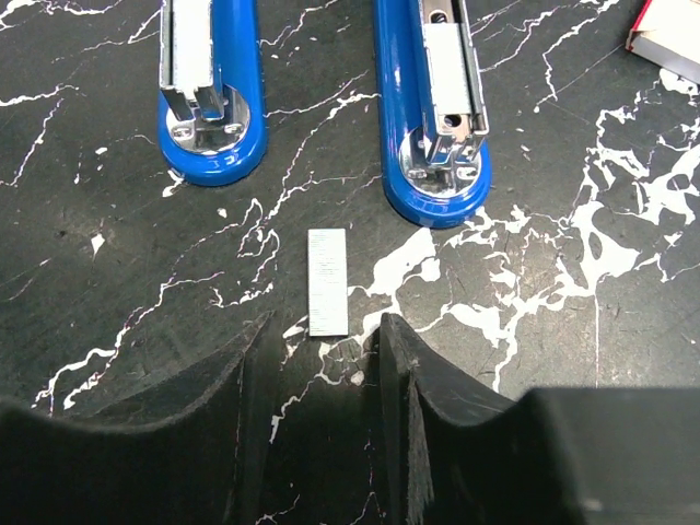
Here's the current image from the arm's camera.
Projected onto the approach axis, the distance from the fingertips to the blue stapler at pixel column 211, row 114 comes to 5.1 cm.
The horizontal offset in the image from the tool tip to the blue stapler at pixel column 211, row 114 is 3.6 cm to the left.
